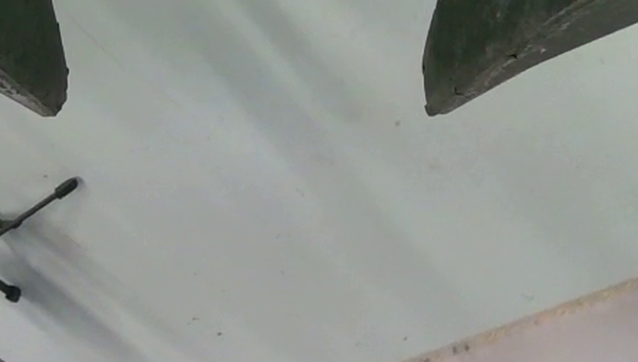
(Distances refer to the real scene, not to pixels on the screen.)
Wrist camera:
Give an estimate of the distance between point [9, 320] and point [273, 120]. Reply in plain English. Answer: 427 mm
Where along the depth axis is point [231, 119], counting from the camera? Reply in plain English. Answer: Maybe 491 mm.
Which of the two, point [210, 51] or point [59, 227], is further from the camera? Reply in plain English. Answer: That would be point [59, 227].
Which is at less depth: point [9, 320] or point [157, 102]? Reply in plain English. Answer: Point [157, 102], it seems.
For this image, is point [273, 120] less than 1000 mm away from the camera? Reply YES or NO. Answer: YES
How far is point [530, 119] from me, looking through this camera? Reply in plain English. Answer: Close to 477 mm.
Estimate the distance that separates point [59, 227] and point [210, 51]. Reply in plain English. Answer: 256 mm
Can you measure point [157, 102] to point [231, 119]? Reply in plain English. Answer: ~63 mm
